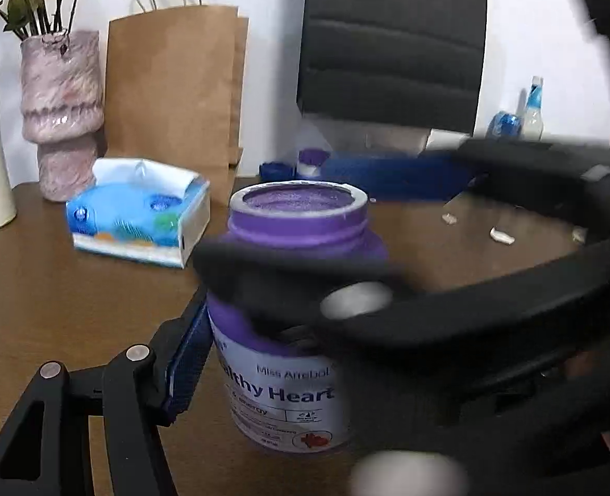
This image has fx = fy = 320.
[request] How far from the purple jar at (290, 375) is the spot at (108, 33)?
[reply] Close to 19.3 in.
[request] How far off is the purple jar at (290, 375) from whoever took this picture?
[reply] Approximately 3.3 in.
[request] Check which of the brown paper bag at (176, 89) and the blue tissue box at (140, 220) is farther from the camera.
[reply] The farther one is the brown paper bag.
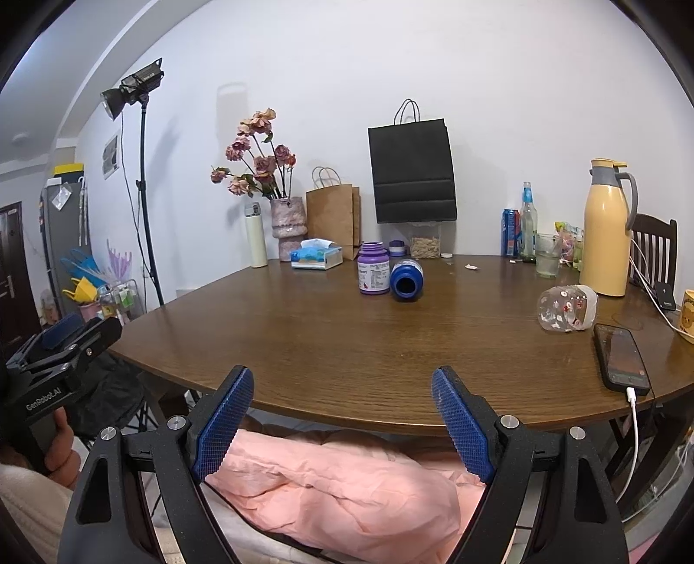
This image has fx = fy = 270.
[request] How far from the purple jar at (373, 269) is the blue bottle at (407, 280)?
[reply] Close to 2.7 in.
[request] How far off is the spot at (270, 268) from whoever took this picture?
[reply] Approximately 34.9 in.
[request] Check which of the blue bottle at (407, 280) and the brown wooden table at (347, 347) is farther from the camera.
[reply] The farther one is the blue bottle.
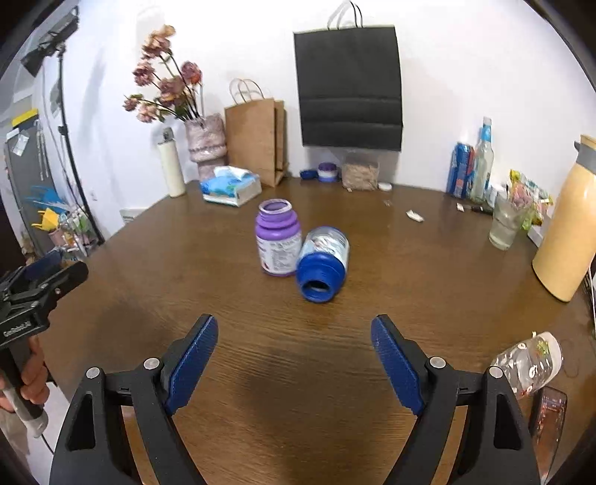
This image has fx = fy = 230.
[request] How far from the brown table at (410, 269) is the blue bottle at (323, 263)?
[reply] Close to 6.3 in.
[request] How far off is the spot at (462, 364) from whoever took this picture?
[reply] Approximately 7.3 in.
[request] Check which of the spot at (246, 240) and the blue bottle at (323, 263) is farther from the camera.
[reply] The farther one is the spot at (246, 240).
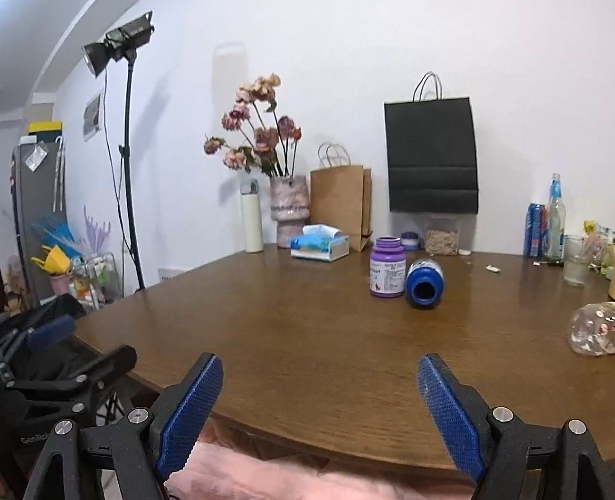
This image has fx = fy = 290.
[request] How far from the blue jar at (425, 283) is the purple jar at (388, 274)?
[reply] Close to 2.6 in.
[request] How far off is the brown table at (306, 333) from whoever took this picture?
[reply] Approximately 15.1 in.
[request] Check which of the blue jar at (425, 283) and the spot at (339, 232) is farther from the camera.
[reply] The farther one is the spot at (339, 232).
